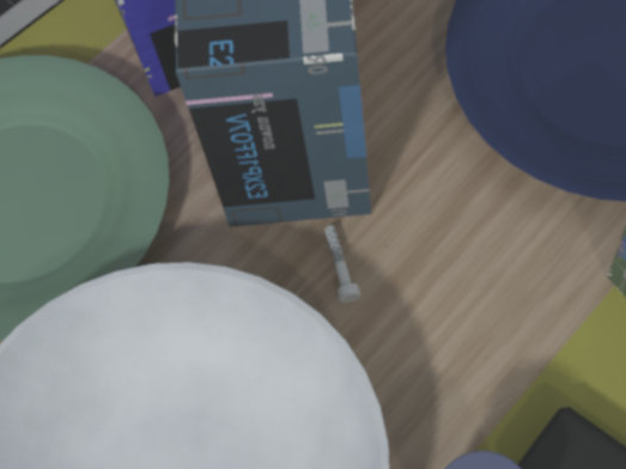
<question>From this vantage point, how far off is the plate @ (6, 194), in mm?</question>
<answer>553 millimeters</answer>
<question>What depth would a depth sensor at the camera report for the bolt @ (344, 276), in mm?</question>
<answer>515 millimeters</answer>
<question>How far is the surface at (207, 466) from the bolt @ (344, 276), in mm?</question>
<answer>103 millimeters</answer>
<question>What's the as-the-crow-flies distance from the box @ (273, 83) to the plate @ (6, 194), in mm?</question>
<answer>183 millimeters</answer>
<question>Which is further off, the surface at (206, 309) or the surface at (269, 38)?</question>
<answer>the surface at (206, 309)</answer>
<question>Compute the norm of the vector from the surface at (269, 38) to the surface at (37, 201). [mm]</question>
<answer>180 millimeters</answer>
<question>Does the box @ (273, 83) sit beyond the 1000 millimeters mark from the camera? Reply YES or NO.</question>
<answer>NO</answer>
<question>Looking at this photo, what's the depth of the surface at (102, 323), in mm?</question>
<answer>496 millimeters</answer>
